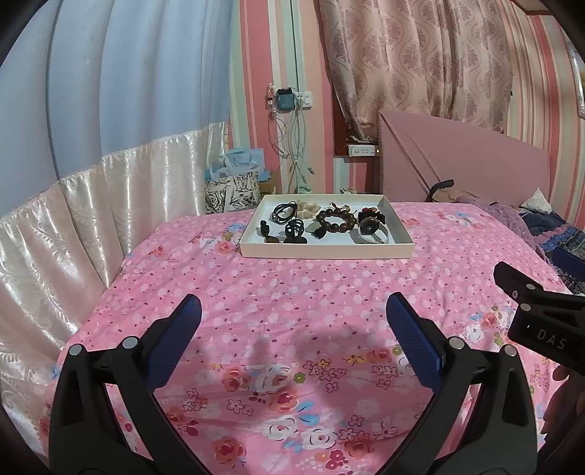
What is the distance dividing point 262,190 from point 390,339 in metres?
0.824

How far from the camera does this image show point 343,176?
121.2 cm

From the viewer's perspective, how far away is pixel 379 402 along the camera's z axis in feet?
0.575

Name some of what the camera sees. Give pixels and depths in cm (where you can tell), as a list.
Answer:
- shallow white tray (325,250): 39.9 cm
- pink floral bed cover (293,292): 34.2 cm
- satin curtain (73,227)
- brown bead bracelet (337,220)
- pale strap (370,231): 46.1 cm

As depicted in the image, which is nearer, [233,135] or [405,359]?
[405,359]

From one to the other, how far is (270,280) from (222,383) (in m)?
0.191

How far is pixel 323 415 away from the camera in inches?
6.78

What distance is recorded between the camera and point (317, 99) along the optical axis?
100.1 cm

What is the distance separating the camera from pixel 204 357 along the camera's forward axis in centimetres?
24.0

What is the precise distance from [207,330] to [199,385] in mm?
87

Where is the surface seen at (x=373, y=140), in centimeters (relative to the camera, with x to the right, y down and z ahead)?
(44.1, -50.1, 109.8)

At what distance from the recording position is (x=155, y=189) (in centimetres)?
55.2

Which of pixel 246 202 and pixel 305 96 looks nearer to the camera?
pixel 246 202

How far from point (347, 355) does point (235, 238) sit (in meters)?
0.335

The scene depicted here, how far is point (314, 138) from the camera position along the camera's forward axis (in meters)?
1.105

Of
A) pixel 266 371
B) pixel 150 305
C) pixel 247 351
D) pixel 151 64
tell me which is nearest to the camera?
pixel 266 371

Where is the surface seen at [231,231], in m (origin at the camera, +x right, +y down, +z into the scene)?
(-0.132, -0.004, 0.485)

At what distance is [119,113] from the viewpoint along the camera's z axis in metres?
0.340
